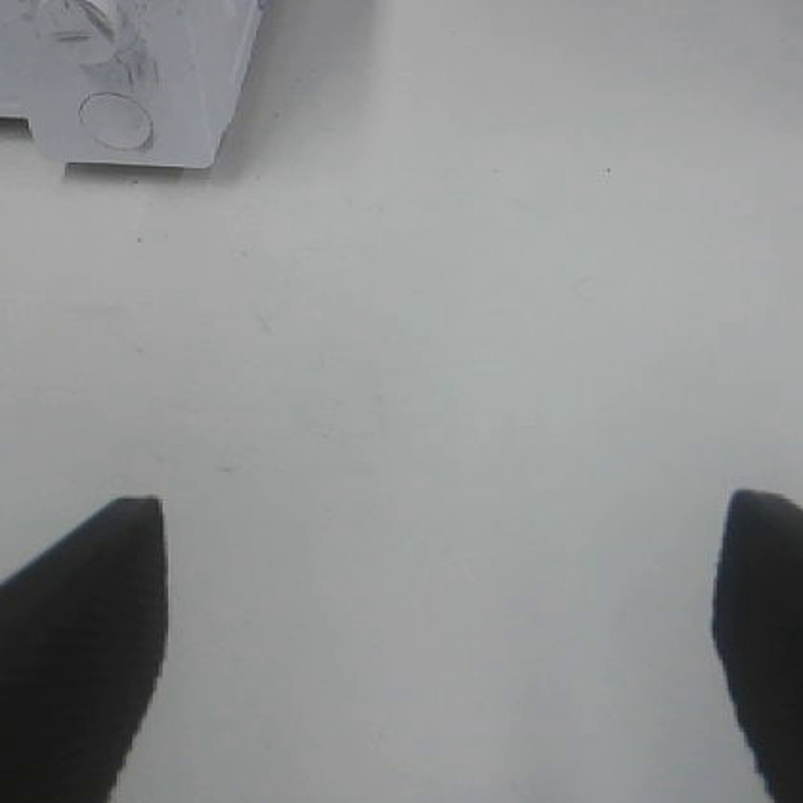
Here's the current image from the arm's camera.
Tell me how far it is between the round button located at (x=119, y=123) and the white microwave located at (x=88, y=16).
a) 13.5 cm b) 43.0 cm c) 24.1 cm d) 7.5 cm
Answer:
d
how wide the round button located at (x=119, y=123) is?
a) 1.3 cm b) 2.5 cm c) 3.6 cm d) 1.8 cm
Answer:
c
i need the depth for the white microwave
a) 43.3 cm b) 20.5 cm c) 9.7 cm d) 4.6 cm
Answer:
a
Distance of the round button located at (x=119, y=123) from the lens?
a) 28.2 cm b) 49.9 cm
Answer:
b
